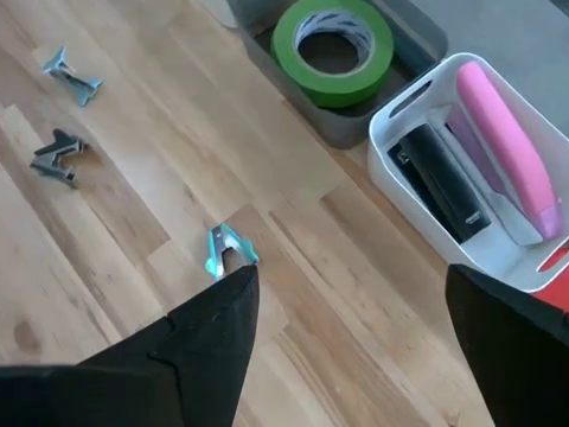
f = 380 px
Looking through the wrist camera, on which side of the gripper would you not find the black stapler at (446, 178): right or left?
=> left
Should the gripper head right in the camera's view if it wants to get sideways closer to the pink stapler at (505, 142)?
=> yes
